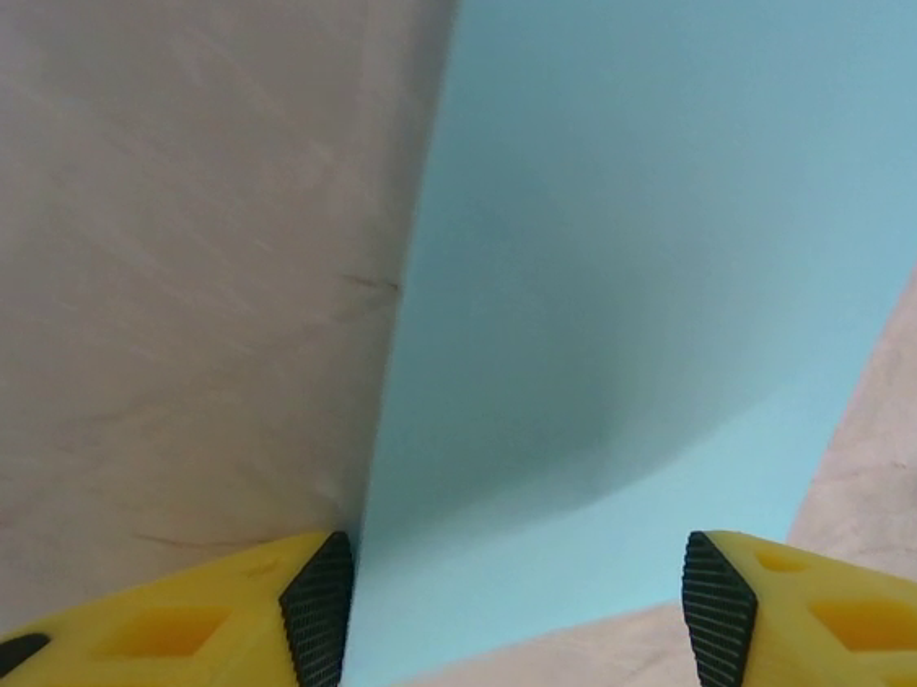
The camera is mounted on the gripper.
Along the direction of approach, how far does the paper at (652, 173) lie ahead of the tips?

22 millimetres

Estimate how far the paper sits to the left or right of the gripper tips.

19 millimetres to the right

wrist camera vertical offset from the gripper's centerline to the paper
1) 52 millimetres up
2) 52 millimetres down

1

